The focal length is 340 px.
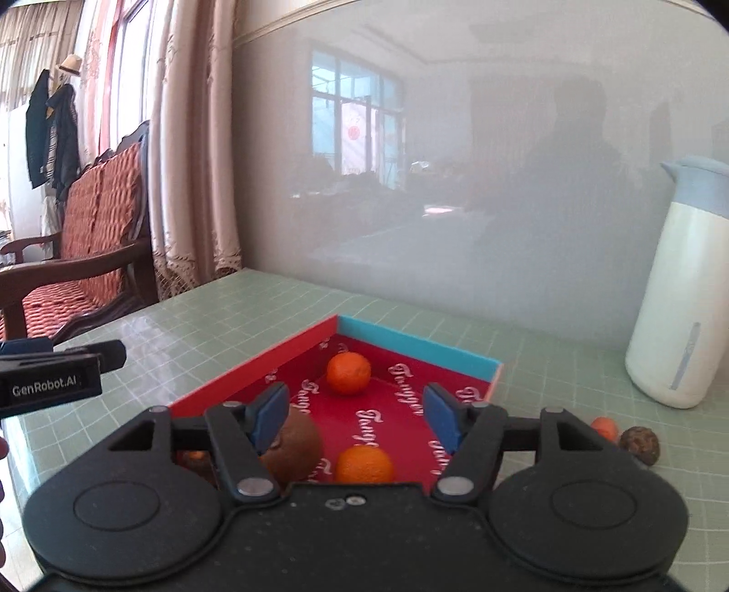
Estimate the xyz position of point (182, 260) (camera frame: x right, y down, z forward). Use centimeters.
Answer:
(-34.8, -9.6, 60.3)

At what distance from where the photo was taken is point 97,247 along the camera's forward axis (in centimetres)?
82.0

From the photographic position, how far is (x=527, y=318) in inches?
16.22

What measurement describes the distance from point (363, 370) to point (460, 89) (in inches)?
14.61

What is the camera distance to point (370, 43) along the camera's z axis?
1.284 feet

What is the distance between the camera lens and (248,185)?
620mm

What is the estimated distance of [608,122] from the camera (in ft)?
0.893

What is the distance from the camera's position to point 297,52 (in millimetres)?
460

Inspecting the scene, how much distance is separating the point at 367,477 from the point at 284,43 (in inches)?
26.11

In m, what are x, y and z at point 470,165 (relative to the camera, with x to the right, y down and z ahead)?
(0.147, -0.186, 0.394)

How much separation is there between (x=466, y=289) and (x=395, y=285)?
112 millimetres

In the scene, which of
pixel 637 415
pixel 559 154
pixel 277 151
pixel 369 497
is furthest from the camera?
pixel 277 151

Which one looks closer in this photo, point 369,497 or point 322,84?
point 369,497

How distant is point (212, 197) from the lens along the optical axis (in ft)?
1.933

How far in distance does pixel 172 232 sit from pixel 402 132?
0.460 m

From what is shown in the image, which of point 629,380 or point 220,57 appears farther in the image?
point 220,57

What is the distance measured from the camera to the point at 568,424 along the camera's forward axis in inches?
2.92

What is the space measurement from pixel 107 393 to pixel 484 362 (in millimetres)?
355

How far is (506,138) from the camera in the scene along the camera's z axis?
35.5cm

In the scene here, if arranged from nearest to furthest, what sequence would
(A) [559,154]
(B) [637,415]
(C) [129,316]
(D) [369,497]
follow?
(D) [369,497], (B) [637,415], (A) [559,154], (C) [129,316]

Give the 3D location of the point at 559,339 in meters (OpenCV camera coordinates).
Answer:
(0.264, 0.040, 0.384)

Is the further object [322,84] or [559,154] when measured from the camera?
[322,84]

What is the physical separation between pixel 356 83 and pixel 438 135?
159mm
